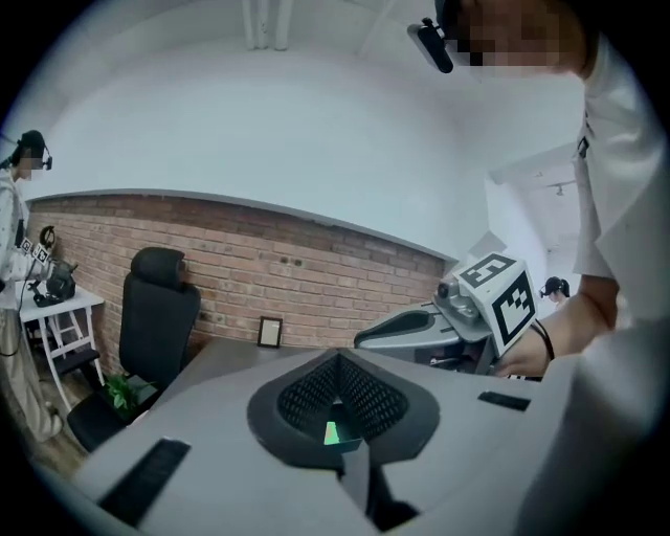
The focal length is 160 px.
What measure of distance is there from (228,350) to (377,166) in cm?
121.3

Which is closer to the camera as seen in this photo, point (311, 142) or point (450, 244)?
point (311, 142)

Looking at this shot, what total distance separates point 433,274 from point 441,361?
3.750 feet

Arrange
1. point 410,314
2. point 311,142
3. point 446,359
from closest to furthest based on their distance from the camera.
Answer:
point 446,359
point 410,314
point 311,142

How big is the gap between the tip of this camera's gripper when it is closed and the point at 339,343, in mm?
874

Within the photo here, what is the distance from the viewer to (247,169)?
0.61 m

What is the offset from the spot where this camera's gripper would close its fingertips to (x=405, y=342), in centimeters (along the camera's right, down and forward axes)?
(6.4, 2.0, 2.8)

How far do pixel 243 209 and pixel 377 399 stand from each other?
0.91 meters

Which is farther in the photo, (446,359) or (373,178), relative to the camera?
(373,178)

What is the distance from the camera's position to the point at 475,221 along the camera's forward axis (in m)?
0.86

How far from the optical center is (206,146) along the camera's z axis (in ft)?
1.78

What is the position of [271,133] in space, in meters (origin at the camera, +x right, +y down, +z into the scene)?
(-0.306, -0.680, 0.626)

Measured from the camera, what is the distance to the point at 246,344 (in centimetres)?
71.0

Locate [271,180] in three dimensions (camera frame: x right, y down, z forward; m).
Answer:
(-0.276, -0.398, 0.641)

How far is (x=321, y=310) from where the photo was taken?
0.86 m

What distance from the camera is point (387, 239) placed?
0.87m

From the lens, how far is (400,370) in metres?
0.07

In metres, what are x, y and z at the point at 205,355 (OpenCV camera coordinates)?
(-0.542, 0.376, 0.518)

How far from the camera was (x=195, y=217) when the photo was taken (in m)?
0.67

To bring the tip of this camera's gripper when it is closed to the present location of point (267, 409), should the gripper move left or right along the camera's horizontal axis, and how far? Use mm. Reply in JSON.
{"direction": "left", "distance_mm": 32}

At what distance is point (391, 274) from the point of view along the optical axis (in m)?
0.97

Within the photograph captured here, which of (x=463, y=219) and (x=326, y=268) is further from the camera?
(x=463, y=219)

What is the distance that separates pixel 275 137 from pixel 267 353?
106.9 cm

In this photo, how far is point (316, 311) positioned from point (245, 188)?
27.84 inches

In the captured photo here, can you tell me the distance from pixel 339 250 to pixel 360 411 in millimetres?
822

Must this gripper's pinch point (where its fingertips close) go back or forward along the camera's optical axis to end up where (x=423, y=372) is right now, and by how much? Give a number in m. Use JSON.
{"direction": "back", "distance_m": 0.042}

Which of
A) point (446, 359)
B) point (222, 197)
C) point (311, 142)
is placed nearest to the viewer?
point (446, 359)
